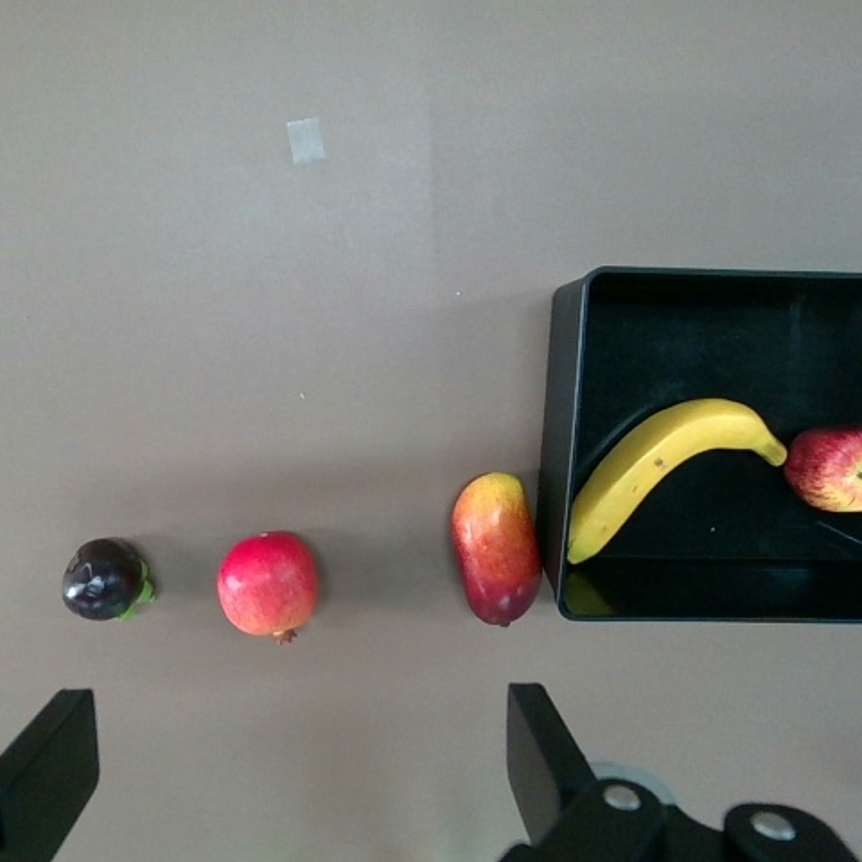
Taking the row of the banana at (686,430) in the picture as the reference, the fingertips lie below it.
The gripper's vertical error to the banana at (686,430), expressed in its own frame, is 4 cm up.
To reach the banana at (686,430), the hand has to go right.
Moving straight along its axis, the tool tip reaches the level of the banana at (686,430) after 36 cm.
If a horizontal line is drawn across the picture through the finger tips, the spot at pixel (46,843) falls below it.
